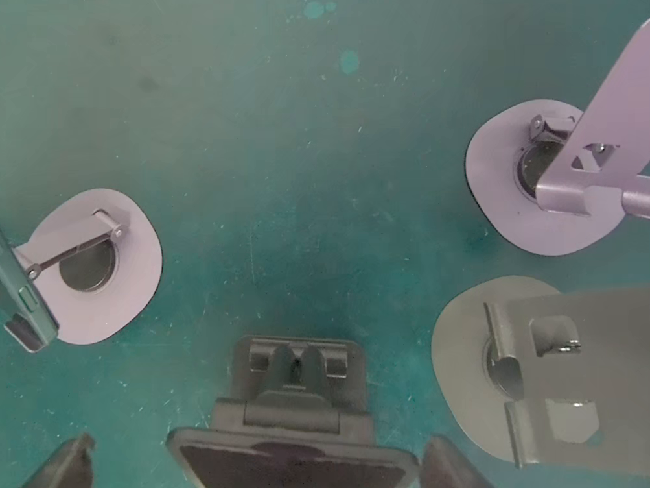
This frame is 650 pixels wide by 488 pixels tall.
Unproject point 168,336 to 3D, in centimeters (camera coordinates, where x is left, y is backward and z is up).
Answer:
(8.9, -24.0, -4.9)

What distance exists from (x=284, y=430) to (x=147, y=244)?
15.9 cm

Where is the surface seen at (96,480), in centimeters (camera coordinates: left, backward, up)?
(4.0, -7.4, -3.9)

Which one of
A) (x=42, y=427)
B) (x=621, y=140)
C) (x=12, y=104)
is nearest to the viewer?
(x=621, y=140)

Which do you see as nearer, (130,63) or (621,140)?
(621,140)

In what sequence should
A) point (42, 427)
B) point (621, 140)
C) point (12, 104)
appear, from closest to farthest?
point (621, 140) < point (42, 427) < point (12, 104)

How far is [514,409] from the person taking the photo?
18.8 centimetres

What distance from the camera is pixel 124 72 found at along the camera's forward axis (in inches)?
10.62

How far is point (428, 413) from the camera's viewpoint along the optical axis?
0.242 metres

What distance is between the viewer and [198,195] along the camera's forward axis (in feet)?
0.842

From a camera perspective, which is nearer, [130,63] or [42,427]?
[42,427]

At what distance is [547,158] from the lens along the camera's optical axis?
0.265 m

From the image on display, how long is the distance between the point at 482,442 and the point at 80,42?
0.333 metres

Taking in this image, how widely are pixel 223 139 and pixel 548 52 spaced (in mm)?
205

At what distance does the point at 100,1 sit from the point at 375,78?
201 mm

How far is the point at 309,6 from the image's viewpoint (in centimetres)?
28.5

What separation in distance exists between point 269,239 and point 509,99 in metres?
0.163

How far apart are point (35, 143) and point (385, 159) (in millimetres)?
225

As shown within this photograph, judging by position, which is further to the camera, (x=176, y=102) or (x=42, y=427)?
(x=176, y=102)

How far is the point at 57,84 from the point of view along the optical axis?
0.266m

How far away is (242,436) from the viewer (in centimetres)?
12.0

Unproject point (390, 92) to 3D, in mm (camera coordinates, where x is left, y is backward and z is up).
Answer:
(-39, -276, 89)

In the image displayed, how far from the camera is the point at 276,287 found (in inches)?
9.82
